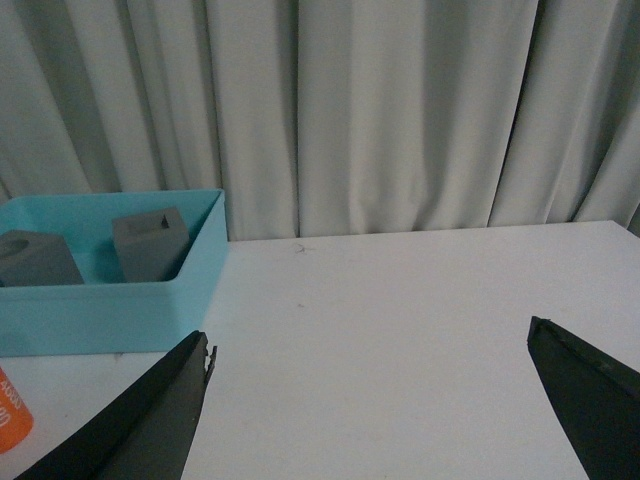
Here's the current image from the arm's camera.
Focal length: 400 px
Along the gripper's pointing direction, how far is the fingertip plane from the orange cylinder?
[A] 116.8 cm [B] 59.1 cm [C] 15.1 cm [D] 29.9 cm
Answer: [C] 15.1 cm
Give the lateral move that would center the gripper on the orange cylinder.
[A] left 28.2 cm [B] right 28.2 cm
Answer: [A] left 28.2 cm
How much up or down, in tool terms, separates the jaws' aim from the orange cylinder?
[A] down 24.5 cm [B] up 24.5 cm
Answer: [A] down 24.5 cm
